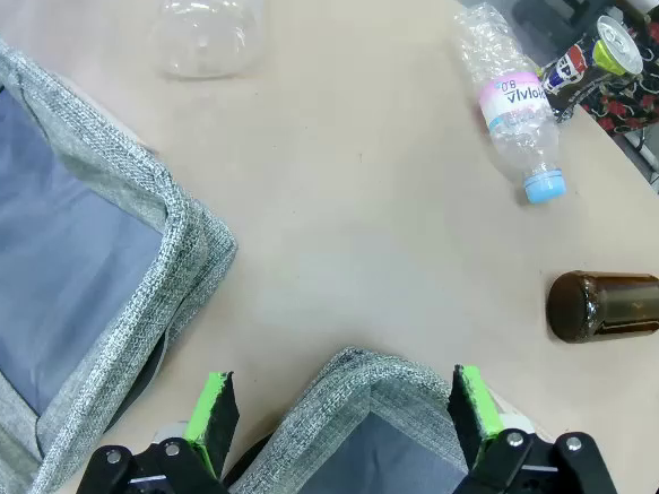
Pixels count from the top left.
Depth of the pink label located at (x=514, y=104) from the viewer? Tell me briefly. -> Somewhere near 26.9cm.
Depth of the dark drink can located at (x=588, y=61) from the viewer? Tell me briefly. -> Somewhere near 24.2cm.
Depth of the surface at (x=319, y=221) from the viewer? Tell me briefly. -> Somewhere near 27.8cm.
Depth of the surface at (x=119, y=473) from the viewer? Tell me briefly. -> Somewhere near 7.7cm.
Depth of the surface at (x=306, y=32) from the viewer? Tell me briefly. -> Somewhere near 30.7cm.
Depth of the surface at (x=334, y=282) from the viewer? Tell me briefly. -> Somewhere near 27.1cm.
